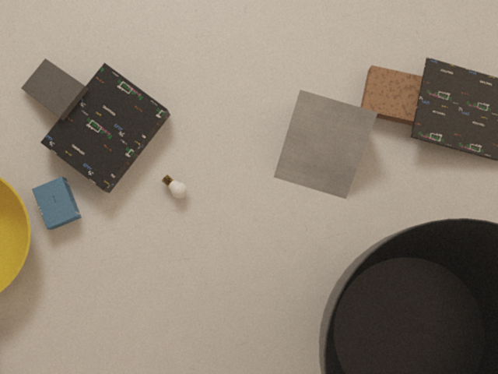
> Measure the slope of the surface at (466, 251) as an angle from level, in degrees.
About 76°
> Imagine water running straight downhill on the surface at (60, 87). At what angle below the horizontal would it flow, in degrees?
About 23°
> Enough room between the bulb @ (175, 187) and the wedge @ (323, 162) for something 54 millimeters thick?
Yes
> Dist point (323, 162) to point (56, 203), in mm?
About 333 millimeters
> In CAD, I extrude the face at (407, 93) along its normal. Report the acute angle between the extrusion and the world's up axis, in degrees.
About 0°
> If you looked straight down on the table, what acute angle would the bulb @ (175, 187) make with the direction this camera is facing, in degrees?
About 50°
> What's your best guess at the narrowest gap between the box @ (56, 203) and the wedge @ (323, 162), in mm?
About 247 millimeters
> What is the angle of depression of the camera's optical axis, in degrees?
About 83°
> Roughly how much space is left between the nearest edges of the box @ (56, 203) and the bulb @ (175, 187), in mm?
About 111 millimeters
